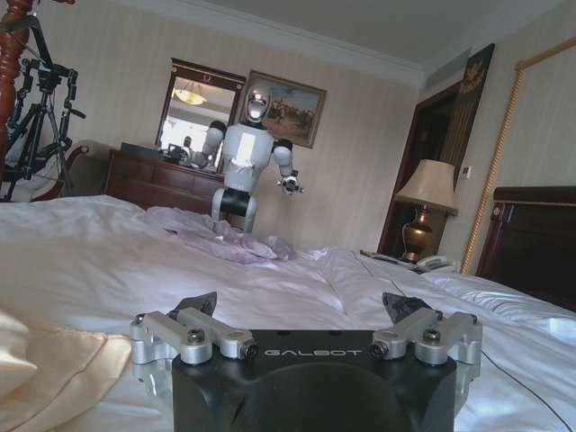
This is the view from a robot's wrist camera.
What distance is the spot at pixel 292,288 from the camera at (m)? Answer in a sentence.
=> Looking through the camera, the spot at pixel 292,288 is about 0.91 meters away.
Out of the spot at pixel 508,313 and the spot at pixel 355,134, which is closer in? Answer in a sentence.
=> Between the spot at pixel 508,313 and the spot at pixel 355,134, the one more in the foreground is the spot at pixel 508,313.
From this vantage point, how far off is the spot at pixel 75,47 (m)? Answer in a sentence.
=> In camera coordinates, the spot at pixel 75,47 has a depth of 3.41 meters.
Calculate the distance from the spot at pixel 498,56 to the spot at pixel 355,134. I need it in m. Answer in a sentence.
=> Measured point to point, the spot at pixel 498,56 and the spot at pixel 355,134 are 1.47 meters apart.
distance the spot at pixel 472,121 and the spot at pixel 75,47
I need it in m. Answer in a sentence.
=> The vector from the spot at pixel 472,121 to the spot at pixel 75,47 has a length of 3.65 meters.
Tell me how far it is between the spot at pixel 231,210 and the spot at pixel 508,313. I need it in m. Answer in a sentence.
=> Taking depth into account, the spot at pixel 231,210 and the spot at pixel 508,313 are 1.50 meters apart.
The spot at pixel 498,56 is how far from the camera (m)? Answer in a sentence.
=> The spot at pixel 498,56 lies at roughly 2.42 meters from the camera.
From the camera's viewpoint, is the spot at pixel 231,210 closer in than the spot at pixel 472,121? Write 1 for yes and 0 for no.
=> 1
